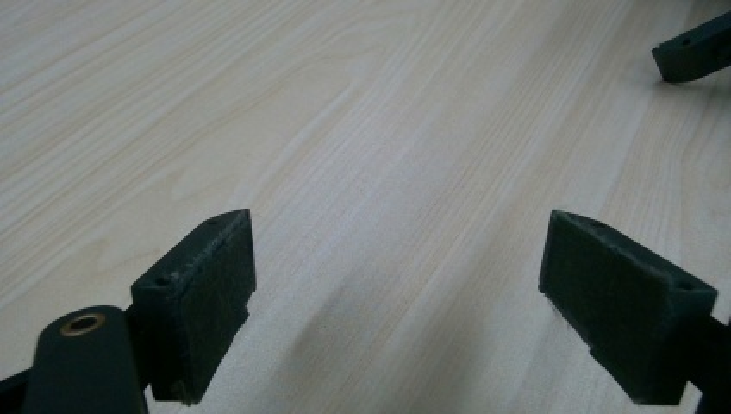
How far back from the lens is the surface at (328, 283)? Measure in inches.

5.3 inches.

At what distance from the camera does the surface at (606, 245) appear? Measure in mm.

75 millimeters.

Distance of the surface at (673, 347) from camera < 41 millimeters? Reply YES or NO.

NO.

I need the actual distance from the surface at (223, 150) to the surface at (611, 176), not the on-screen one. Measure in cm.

16.6 centimeters.

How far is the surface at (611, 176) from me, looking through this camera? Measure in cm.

15.5 centimeters.

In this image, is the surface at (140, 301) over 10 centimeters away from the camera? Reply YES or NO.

NO.

